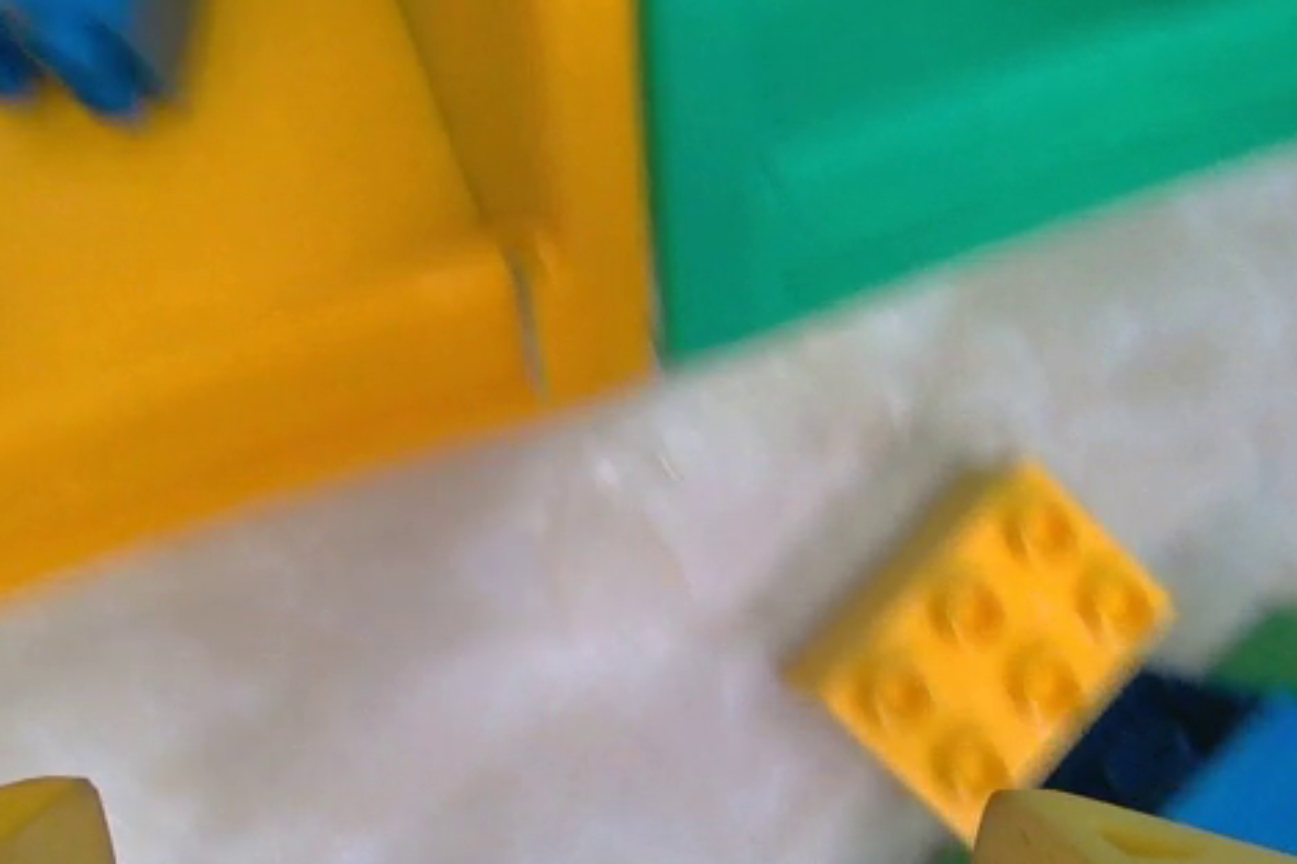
- Quick check: width of the yellow brick near (989, 641)? No need to be exact. Answer in a sentence.
- I'd put it at 5 cm.
- So how far away from us is the yellow brick near (989, 641) in this picture? No need to be exact. Answer in a sentence.
- It's roughly 15 cm from the lens.
